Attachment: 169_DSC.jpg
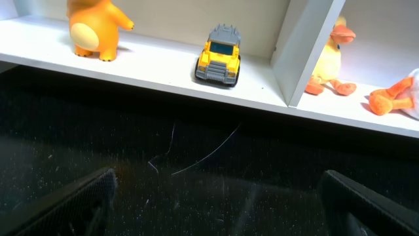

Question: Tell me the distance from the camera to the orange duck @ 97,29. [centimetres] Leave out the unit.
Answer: 29.2

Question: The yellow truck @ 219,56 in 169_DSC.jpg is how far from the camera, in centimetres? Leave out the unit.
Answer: 28.5

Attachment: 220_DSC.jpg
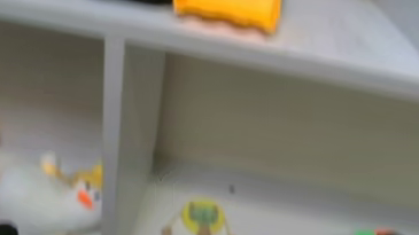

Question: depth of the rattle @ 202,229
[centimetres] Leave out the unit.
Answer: 44.3

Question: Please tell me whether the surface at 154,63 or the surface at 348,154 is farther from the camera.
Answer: surface at 348,154

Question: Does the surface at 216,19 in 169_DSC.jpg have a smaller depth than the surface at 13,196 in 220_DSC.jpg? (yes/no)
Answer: no

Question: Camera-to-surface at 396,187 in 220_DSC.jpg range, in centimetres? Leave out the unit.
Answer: 53.4

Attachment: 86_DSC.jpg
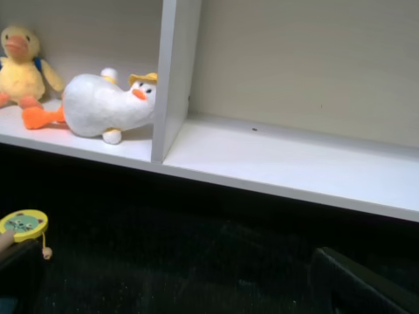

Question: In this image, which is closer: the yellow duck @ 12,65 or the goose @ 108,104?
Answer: goose

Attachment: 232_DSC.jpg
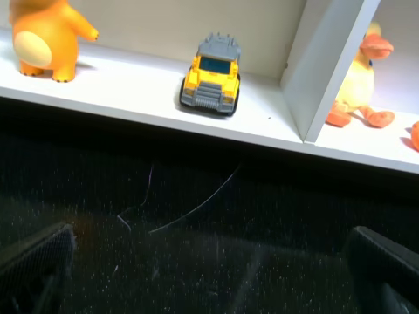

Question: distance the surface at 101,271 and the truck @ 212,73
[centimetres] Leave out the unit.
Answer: 21.4

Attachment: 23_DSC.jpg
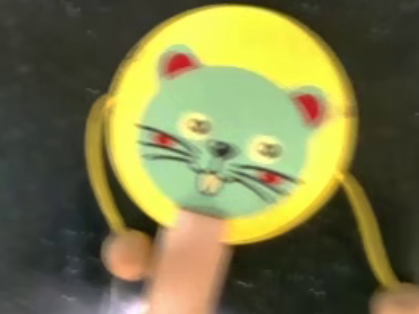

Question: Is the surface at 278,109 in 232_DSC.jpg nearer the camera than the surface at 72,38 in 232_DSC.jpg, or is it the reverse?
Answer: surface at 72,38 in 232_DSC.jpg

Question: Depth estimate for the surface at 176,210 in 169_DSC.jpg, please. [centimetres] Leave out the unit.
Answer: 24.7

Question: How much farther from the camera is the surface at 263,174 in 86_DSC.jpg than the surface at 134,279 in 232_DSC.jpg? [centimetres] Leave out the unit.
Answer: 9.0

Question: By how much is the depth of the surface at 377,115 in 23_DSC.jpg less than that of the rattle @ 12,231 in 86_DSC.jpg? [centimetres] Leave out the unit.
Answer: 16.2

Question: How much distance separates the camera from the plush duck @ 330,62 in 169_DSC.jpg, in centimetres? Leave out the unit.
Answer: 34.5

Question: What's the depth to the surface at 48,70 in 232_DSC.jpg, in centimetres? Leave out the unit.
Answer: 32.1

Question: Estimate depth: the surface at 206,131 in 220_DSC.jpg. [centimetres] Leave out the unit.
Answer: 50.5

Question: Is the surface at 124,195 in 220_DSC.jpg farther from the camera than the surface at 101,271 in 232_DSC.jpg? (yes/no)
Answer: yes

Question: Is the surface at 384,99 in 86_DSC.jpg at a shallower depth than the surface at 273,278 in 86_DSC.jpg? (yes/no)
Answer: no

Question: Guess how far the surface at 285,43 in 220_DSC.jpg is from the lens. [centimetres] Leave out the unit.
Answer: 26.4

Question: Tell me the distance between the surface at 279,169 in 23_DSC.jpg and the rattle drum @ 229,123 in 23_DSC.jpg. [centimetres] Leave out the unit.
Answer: 1.3

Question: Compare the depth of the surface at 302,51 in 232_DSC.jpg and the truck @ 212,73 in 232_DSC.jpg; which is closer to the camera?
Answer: truck @ 212,73 in 232_DSC.jpg

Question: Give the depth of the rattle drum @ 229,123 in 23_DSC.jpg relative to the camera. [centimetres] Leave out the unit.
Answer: 10.5

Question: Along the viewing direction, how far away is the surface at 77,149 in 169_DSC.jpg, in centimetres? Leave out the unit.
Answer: 30.1

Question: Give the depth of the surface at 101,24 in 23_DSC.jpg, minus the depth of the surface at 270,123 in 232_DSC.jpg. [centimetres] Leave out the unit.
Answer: -20.8

